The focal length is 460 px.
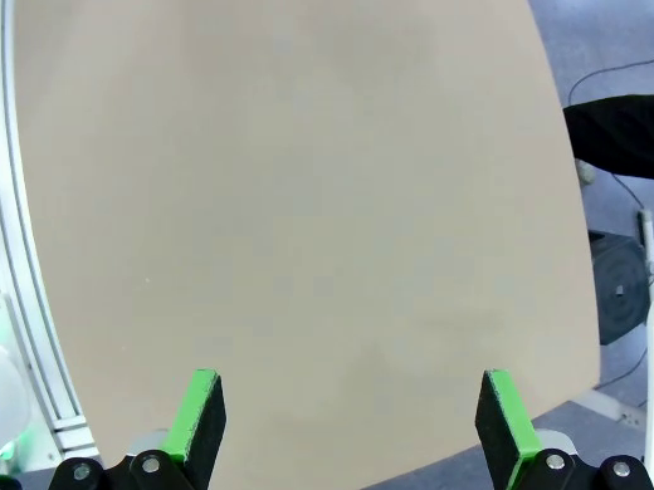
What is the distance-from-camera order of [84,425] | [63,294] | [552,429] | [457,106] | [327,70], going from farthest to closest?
[552,429], [84,425], [457,106], [327,70], [63,294]

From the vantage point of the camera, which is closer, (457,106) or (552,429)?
(457,106)

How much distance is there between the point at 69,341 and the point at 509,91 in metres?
0.54

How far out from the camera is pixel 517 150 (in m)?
0.48

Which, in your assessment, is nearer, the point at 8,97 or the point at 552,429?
the point at 8,97

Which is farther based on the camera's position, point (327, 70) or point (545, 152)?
point (545, 152)

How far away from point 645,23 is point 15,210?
2.53 metres

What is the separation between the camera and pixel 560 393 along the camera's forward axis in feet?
1.64

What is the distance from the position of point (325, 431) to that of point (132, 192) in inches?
11.76

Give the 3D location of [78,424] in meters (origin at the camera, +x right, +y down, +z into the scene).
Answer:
(-0.328, 0.230, 0.503)

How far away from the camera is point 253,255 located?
41.8cm

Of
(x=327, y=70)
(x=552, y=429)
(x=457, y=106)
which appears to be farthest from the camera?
(x=552, y=429)

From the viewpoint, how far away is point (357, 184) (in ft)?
1.44

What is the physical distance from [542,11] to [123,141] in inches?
69.43

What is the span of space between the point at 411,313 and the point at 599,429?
175.2cm

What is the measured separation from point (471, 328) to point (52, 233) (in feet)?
1.43

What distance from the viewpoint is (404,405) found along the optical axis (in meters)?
0.45

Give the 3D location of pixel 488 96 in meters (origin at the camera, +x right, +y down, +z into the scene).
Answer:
(0.180, -0.169, 0.472)

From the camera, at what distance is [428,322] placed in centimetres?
45.7

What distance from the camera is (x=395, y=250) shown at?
448mm

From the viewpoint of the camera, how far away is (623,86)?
161.2 cm

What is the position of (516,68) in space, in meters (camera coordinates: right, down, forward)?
(0.223, -0.212, 0.482)

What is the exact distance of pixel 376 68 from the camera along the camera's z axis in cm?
44.3
